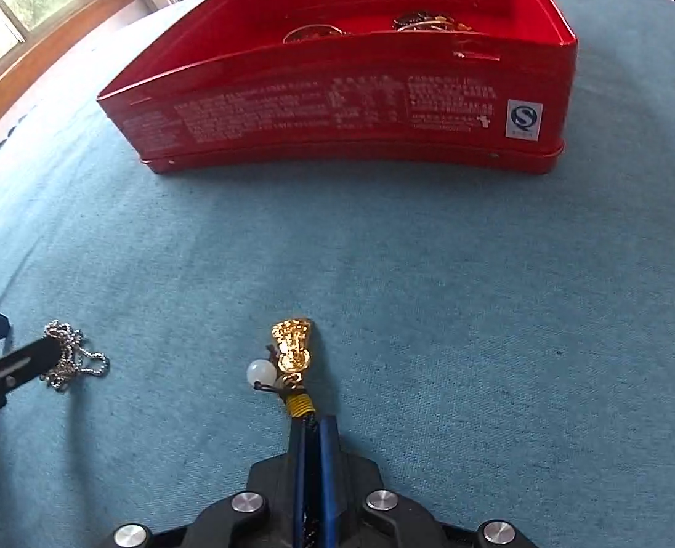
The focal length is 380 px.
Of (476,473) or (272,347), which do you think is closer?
(476,473)

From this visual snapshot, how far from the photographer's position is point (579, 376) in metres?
0.110

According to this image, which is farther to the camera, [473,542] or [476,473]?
[476,473]

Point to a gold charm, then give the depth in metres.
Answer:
(292, 345), 0.136 metres

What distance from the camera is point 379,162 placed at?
0.595 ft

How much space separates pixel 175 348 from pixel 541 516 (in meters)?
0.158

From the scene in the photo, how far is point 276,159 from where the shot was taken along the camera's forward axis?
198mm

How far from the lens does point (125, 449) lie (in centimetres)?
13.3

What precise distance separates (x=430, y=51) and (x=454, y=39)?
0.035 ft

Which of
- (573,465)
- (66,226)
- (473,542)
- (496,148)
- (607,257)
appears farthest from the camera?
(66,226)

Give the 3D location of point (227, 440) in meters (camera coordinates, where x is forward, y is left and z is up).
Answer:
(0.127, 0.041, -0.061)

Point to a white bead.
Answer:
[260, 374]

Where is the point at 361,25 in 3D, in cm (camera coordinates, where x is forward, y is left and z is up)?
(28.4, -2.5, 22.2)

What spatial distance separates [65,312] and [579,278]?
0.266m

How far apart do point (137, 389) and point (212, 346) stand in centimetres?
4.3

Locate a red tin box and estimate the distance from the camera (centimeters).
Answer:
[342,114], 16.3 centimeters

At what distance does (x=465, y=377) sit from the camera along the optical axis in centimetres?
12.1

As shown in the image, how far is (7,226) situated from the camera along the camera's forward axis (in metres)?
0.284

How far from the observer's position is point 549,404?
4.27 inches

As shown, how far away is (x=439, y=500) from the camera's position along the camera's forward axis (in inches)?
4.00
